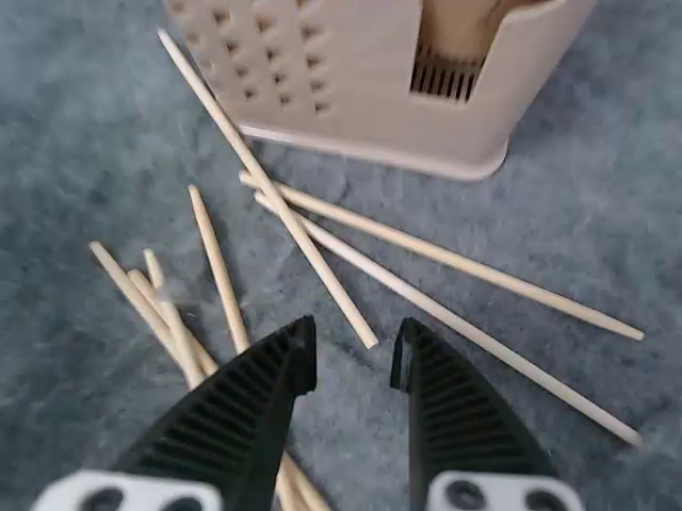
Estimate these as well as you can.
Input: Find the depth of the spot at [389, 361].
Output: 21.3 cm
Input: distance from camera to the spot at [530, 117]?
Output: 24.7 cm
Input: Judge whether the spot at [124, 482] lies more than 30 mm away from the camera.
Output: Yes
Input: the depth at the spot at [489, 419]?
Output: 9.3 cm
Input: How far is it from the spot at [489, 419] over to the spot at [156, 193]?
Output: 20.4 cm
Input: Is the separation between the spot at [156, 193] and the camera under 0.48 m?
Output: Yes
